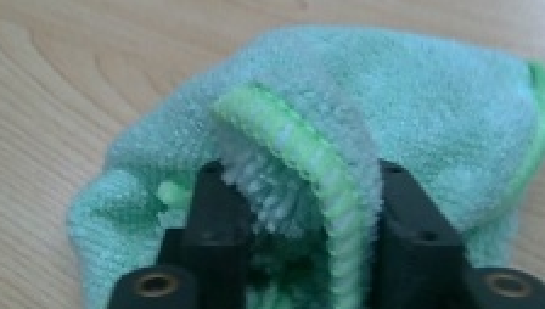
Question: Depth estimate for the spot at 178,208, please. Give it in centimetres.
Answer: Roughly 11.8 centimeters.

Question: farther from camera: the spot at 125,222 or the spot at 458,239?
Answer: The spot at 125,222.

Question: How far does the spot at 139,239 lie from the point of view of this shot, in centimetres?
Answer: Roughly 12.0 centimeters.

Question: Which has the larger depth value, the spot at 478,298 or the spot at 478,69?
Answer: The spot at 478,69.

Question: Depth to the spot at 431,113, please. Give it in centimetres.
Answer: Roughly 11.9 centimeters.

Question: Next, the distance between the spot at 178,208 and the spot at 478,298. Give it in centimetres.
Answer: Roughly 6.9 centimeters.

